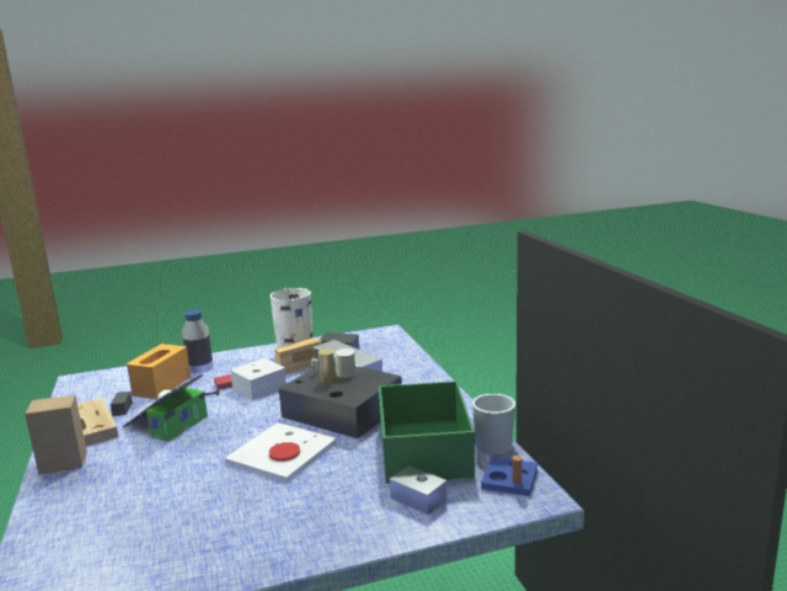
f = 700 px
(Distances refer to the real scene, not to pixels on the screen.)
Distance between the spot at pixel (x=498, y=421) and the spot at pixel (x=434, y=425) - 137 mm
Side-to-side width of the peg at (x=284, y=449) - 46 mm
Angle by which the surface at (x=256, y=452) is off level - 0 degrees
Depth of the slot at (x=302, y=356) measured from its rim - 11 mm
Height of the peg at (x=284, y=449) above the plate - 6 mm
